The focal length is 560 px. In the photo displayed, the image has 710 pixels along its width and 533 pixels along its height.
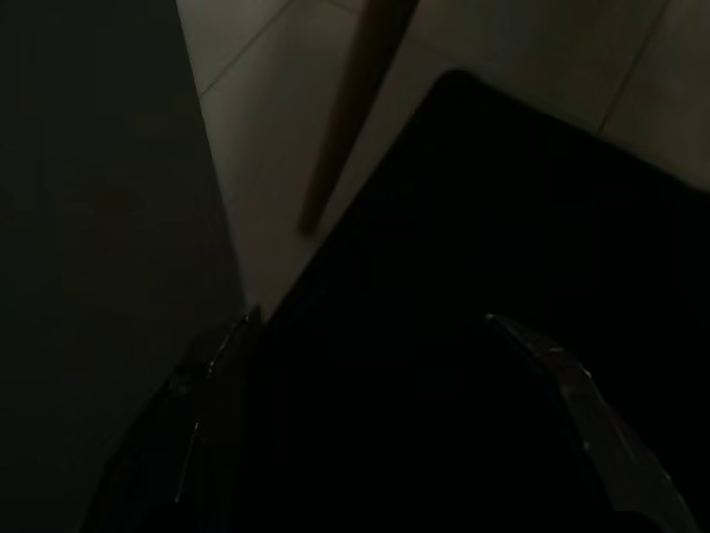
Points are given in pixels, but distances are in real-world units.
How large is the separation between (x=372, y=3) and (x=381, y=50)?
53 millimetres

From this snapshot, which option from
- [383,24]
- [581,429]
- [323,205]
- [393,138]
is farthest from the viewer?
[393,138]

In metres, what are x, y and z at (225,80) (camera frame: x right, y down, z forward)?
(-0.224, -0.322, 0.963)

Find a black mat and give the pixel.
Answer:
(535, 214)

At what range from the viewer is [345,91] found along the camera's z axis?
0.619 meters

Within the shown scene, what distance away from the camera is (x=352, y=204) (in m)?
0.873

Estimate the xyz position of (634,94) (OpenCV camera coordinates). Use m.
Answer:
(0.483, -0.299, 0.990)

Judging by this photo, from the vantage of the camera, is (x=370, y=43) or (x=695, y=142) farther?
(x=695, y=142)

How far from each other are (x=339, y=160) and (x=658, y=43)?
72.8 centimetres

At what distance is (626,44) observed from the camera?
1.036 m

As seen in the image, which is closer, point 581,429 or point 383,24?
point 581,429

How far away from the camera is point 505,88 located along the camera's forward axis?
98.0 centimetres

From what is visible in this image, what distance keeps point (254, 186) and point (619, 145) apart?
60.2cm

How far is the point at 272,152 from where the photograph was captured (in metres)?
0.910

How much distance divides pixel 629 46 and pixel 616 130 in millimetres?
196

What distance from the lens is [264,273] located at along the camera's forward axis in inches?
32.83

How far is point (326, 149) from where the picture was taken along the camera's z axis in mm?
713

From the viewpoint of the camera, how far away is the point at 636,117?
3.185 ft

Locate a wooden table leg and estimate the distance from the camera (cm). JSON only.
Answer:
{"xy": [361, 91], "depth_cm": 56.3}
